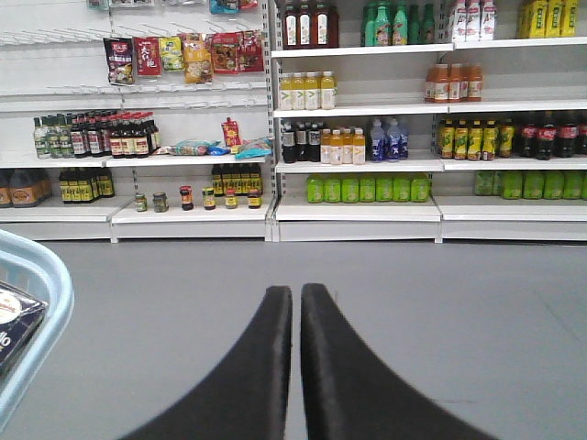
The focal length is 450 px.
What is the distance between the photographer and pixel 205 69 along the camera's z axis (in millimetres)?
2576

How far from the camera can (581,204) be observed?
7.868 feet

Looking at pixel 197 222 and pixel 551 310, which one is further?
pixel 197 222

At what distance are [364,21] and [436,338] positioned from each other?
1585 mm

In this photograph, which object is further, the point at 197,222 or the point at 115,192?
the point at 115,192

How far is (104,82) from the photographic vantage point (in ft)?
8.868

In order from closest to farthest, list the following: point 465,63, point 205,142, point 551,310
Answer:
point 551,310 → point 465,63 → point 205,142

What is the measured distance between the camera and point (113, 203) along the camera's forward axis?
2.764m

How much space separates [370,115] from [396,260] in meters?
0.813

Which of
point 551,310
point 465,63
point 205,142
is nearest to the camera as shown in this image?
point 551,310

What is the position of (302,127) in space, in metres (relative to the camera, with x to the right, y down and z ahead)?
(0.061, -0.421, 2.465)

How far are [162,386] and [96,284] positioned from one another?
2.805 ft

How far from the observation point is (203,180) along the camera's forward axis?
9.073 ft

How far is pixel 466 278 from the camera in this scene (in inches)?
80.69

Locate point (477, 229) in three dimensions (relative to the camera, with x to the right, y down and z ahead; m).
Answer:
(0.961, 0.127, 2.348)

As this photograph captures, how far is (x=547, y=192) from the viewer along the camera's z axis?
2.466 metres

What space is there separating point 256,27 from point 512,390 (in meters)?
2.103

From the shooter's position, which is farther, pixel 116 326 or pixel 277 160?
pixel 277 160

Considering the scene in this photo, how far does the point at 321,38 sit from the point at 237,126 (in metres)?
0.744

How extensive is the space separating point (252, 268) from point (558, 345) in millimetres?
1303

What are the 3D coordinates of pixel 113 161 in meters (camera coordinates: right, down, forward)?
(-0.960, -0.234, 2.468)

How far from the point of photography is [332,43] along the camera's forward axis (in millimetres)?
2308

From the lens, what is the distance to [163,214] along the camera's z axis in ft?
8.486
